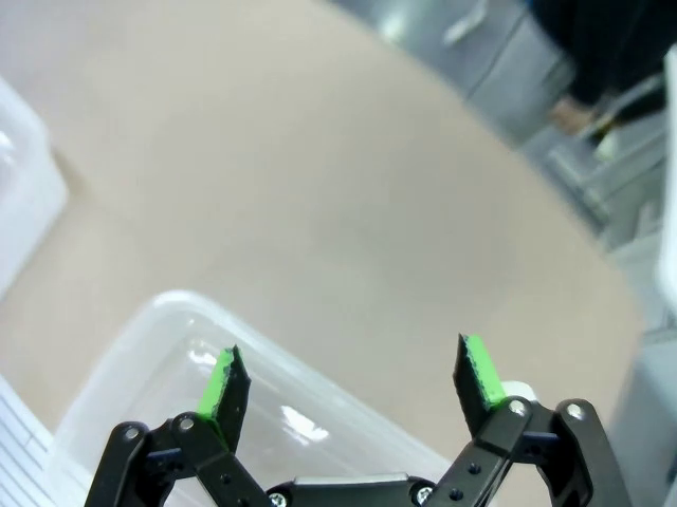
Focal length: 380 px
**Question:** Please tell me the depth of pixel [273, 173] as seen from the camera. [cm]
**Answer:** 39 cm

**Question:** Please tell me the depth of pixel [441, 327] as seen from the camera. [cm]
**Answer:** 39 cm

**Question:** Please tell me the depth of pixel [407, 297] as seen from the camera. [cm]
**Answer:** 39 cm

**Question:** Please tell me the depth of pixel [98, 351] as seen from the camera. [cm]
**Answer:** 31 cm

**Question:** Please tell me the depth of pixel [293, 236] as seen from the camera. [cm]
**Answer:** 38 cm

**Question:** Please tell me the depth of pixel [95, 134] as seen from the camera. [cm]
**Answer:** 35 cm

